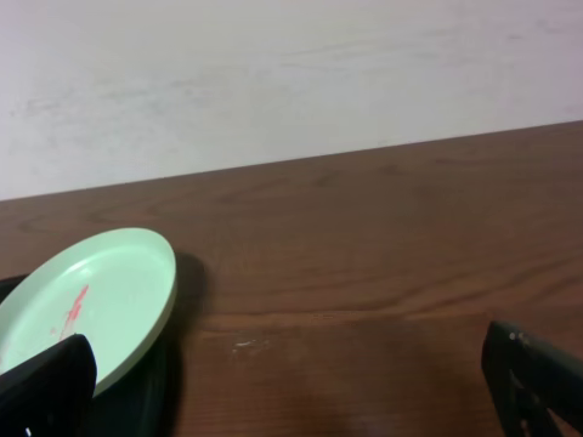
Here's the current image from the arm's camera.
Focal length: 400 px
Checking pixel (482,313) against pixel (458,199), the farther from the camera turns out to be pixel (458,199).
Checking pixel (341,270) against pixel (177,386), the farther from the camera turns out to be pixel (341,270).
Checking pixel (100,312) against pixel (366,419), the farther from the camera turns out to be pixel (100,312).
